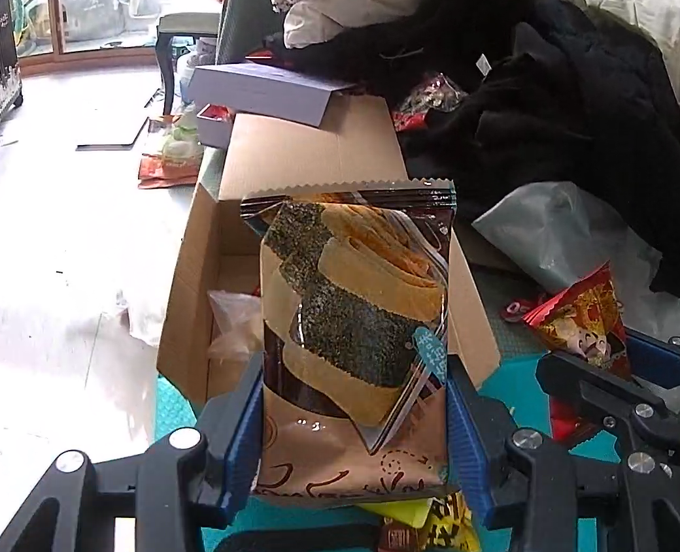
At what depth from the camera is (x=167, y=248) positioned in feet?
2.420

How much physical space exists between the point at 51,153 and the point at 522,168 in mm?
1492

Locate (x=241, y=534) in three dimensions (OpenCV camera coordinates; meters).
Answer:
(-0.087, 0.226, 0.290)

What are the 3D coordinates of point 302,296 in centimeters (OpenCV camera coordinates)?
(-1.0, 0.5, 10.5)

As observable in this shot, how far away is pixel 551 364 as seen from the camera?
13.3 centimetres

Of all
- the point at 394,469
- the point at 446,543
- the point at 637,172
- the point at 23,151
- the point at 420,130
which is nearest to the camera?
the point at 394,469

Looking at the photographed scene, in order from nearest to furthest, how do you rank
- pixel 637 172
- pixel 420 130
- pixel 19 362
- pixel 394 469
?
pixel 394 469, pixel 637 172, pixel 420 130, pixel 19 362

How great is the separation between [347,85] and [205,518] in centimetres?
67.6

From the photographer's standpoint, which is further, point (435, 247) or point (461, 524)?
point (461, 524)

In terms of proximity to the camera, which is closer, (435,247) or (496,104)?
(435,247)

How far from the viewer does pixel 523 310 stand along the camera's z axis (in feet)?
1.572

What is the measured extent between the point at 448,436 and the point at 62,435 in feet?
2.829

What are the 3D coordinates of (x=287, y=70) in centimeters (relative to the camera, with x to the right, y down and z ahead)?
(-10.4, -39.3, 69.6)

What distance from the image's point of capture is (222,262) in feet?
1.550

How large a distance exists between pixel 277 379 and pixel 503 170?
16.83 inches

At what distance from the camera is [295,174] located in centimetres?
46.0

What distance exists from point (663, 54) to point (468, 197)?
0.339 meters

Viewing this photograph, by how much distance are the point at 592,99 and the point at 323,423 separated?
17.40 inches

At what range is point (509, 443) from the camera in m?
0.073

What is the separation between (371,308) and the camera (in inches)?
4.15

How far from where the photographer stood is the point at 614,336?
138 millimetres

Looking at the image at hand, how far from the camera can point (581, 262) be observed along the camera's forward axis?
1.536ft

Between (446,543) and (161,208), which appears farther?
(161,208)
